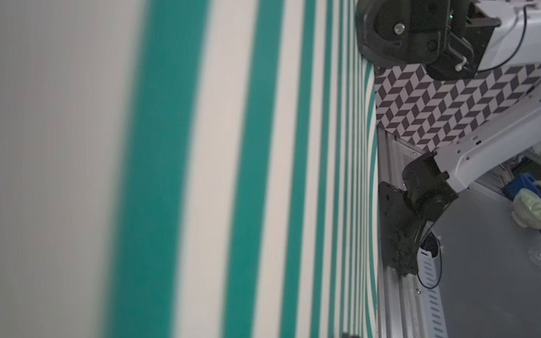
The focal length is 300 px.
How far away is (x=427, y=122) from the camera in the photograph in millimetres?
741

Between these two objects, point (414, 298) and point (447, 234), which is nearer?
point (414, 298)

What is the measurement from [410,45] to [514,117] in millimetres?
308

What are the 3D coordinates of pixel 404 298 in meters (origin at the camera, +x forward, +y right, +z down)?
(0.473, 0.214, 0.192)

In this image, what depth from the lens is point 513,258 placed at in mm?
629

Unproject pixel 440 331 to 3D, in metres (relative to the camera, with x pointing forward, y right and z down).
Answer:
(0.460, 0.265, 0.236)

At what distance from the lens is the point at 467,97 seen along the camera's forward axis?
0.692m

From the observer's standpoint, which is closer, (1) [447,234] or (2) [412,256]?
(2) [412,256]

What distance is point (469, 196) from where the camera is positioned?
709 mm

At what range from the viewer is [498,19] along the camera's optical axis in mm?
296

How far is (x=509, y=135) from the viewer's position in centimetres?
41.3

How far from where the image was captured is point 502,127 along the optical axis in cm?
41.9

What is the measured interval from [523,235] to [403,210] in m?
0.419

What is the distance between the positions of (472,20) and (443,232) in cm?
43.3

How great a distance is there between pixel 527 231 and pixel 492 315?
322mm

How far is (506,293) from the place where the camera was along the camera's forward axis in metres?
0.556

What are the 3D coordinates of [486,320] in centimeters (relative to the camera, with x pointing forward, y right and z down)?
(50.3, 36.9, 24.2)

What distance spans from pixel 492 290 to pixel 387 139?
35.6cm

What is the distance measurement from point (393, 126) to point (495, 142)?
1.126 feet

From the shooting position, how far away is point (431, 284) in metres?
0.509
